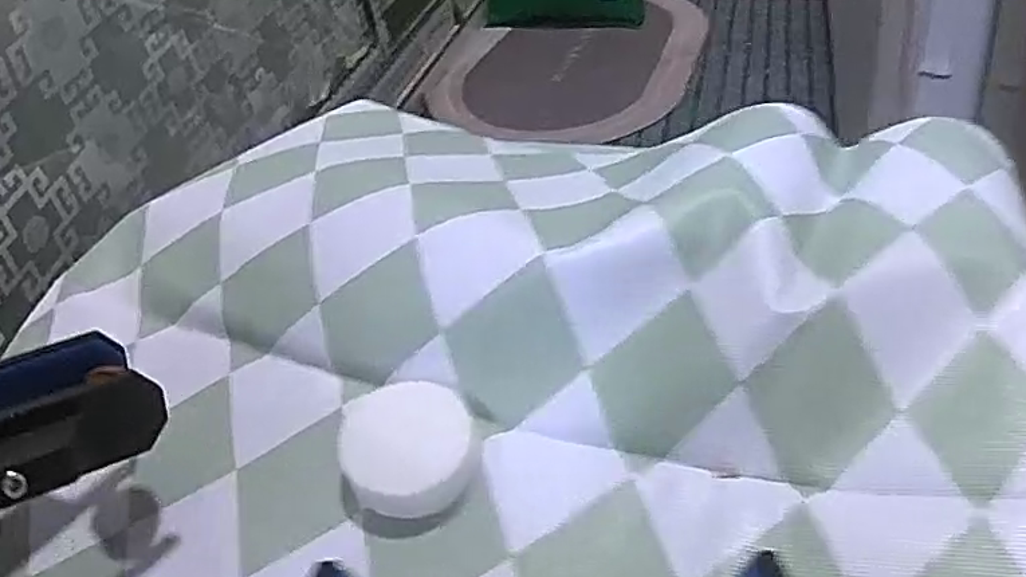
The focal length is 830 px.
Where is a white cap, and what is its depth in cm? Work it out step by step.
Position in the image: (408, 452)
Opposite edges: (338, 453), (479, 453)
Span in the image = 479 - 338 = 141 px
True span ≈ 3.1 cm
Distance = focal length × true span / span in the image = 830 × 3.1 / 141 = 18.2 cm
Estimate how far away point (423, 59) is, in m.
1.171
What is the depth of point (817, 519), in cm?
15.3
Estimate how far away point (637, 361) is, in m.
0.184
